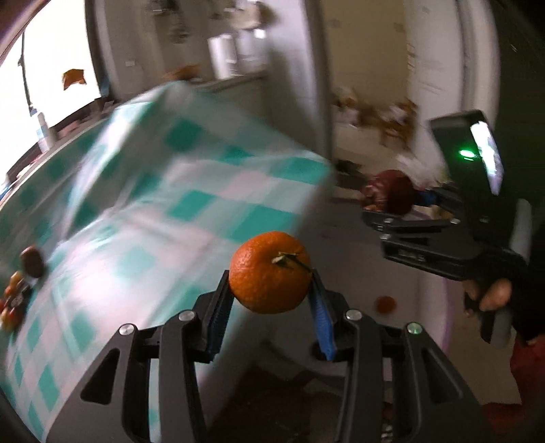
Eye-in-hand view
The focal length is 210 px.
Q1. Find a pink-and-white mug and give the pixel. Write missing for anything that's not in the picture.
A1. missing

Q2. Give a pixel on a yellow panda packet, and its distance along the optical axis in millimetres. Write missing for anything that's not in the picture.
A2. missing

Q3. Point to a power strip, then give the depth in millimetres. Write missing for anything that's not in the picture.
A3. missing

